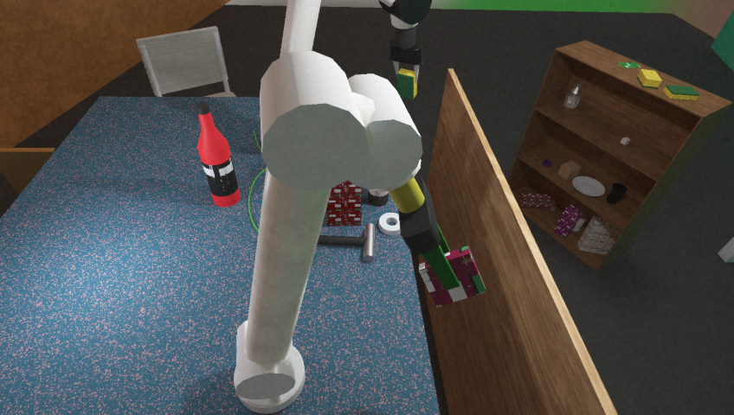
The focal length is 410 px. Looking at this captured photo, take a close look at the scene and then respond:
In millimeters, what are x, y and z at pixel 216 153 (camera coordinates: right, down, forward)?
(-379, -137, 1034)

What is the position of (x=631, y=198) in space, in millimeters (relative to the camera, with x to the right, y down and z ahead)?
(1375, -47, 2131)

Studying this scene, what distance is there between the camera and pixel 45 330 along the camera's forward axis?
0.869 m

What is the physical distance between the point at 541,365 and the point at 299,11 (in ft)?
3.350

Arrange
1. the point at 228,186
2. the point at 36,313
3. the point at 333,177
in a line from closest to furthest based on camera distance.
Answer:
the point at 333,177 → the point at 36,313 → the point at 228,186

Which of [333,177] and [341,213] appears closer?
[333,177]

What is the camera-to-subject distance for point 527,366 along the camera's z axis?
95.6 centimetres

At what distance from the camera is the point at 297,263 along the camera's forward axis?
527 millimetres

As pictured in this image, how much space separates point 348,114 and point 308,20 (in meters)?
0.813

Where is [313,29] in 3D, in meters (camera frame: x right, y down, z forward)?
(-0.142, -0.476, 1.095)

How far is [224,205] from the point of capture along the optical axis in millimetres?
1153

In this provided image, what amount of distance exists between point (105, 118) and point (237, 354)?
117.1 centimetres

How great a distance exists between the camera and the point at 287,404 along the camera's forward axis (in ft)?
2.522

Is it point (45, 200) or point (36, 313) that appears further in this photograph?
point (45, 200)

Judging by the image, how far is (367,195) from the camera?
3.989ft

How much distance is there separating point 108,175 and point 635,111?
7.289 ft

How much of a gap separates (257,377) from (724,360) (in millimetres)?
2197

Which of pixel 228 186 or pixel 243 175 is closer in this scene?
pixel 228 186

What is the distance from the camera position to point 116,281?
0.965 metres

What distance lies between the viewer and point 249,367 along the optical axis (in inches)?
27.11

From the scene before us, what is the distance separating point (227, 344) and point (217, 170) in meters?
0.447

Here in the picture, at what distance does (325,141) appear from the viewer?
385 mm

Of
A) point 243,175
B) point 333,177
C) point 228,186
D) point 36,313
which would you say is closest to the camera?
point 333,177
